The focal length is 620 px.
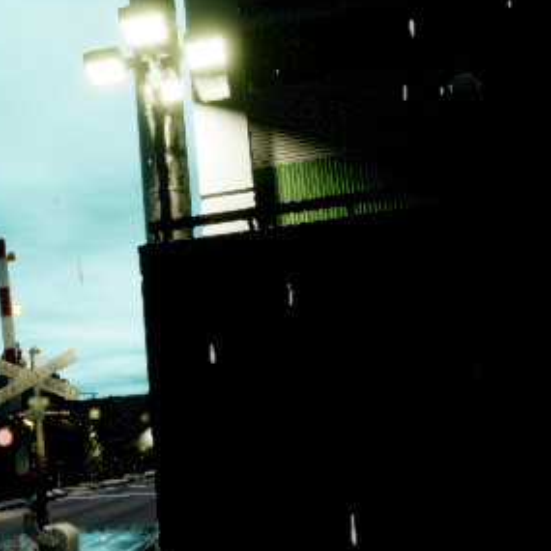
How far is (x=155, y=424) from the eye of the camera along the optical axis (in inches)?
221

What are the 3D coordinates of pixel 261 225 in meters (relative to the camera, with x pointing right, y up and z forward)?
(-0.33, 0.83, 11.56)

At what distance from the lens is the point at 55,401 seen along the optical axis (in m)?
69.1

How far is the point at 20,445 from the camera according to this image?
10.9m

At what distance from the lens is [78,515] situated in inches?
1317

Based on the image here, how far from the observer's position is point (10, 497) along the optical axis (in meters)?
49.4

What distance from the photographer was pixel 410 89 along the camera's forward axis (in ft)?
39.9

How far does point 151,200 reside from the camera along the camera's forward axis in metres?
12.6

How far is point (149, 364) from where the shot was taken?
227 inches

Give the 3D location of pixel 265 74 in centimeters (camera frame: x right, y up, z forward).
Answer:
(-31, 360, 1234)

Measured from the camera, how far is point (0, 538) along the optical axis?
79.8 ft

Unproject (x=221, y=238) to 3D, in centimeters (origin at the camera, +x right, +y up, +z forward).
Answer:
(-55, 32, 603)
